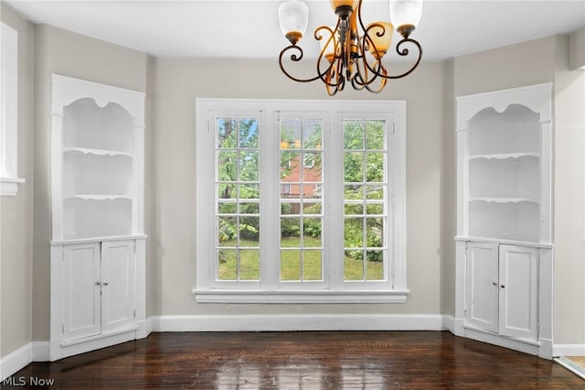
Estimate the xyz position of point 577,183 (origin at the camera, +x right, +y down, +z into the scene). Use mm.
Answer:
(2379, -95, 3143)

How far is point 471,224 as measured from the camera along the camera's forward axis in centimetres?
372

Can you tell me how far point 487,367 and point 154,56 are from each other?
399 cm

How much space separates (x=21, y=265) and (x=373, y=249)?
3028mm

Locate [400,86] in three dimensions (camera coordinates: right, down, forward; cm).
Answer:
(107, -107, 372)

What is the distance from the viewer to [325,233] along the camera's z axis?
12.2 ft

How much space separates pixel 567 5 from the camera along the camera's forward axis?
8.79ft

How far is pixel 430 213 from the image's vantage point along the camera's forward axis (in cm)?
377

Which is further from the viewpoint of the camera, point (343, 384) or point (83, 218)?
point (83, 218)

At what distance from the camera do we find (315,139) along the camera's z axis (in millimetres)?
3738

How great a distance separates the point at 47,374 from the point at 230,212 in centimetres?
192

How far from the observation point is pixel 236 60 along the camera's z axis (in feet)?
12.1

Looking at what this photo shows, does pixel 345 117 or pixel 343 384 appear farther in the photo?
pixel 345 117

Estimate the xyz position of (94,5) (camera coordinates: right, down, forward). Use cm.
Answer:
(-143, -137, 272)

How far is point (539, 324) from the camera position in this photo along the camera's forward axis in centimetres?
316

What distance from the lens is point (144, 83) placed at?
11.6 ft

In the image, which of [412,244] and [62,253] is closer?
[62,253]

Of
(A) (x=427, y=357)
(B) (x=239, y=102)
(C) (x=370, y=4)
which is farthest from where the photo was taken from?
(B) (x=239, y=102)

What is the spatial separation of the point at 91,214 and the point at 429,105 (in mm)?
3434

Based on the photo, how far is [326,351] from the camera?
10.6ft

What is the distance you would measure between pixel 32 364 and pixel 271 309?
2.00 meters

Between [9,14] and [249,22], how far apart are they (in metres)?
1.75

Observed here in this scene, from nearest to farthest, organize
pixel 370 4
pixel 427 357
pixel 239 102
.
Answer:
pixel 370 4, pixel 427 357, pixel 239 102
